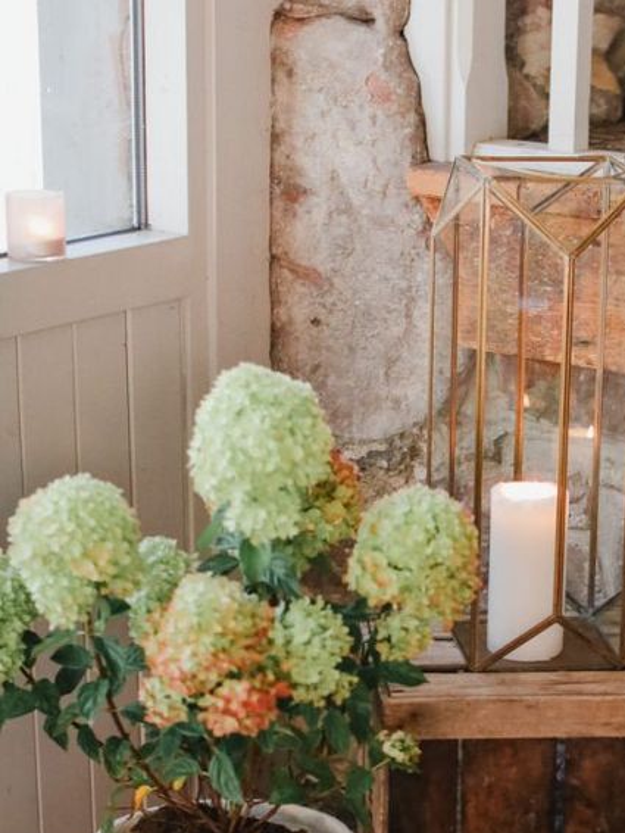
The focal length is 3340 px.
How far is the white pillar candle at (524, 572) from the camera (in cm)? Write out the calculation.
Endpoints: (525, 480), (524, 661)
True size ≈ 16.7 cm
Size in pixels = √((525 - 524)² + (661 - 480)²) = 181 px
Distance from the camera = focal length · true size / size in pixels = 3340 · 16.7 / 181 = 308.2 cm
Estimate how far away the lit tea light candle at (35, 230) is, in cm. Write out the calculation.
Endpoints: (35, 189), (35, 261)
True size ≈ 6.6 cm
Size in pixels = 261 - 189 = 72 px
Distance from the camera = focal length · true size / size in pixels = 3340 · 6.6 / 72 = 306.2 cm
